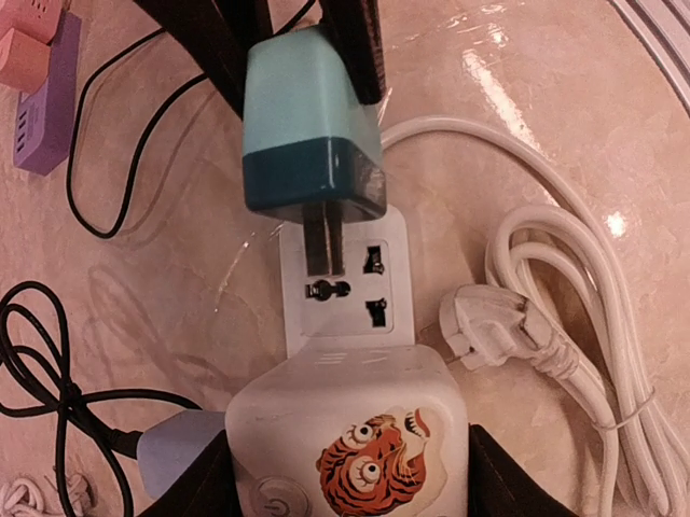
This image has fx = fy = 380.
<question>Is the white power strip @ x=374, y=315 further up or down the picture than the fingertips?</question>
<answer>up</answer>
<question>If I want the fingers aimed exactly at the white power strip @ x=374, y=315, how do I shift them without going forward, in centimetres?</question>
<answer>0.9cm right; 0.9cm up</answer>
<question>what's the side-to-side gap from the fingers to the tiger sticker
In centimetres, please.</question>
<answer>0.6cm right</answer>
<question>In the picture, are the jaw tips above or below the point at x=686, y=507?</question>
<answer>above</answer>
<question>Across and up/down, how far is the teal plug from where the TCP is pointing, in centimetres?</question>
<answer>0.8cm left; 7.1cm up</answer>
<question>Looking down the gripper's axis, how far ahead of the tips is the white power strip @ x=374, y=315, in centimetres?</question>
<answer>5.2cm</answer>
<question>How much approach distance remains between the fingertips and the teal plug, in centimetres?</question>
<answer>1.6cm</answer>
